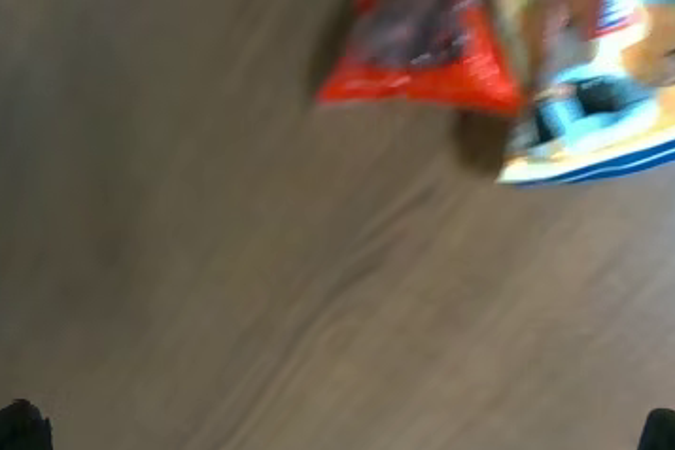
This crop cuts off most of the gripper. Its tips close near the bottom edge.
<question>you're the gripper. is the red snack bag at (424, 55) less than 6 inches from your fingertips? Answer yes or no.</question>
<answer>No</answer>
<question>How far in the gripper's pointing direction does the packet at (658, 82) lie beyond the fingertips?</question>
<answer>7.9 inches</answer>
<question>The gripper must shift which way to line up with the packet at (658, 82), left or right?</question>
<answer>Right</answer>
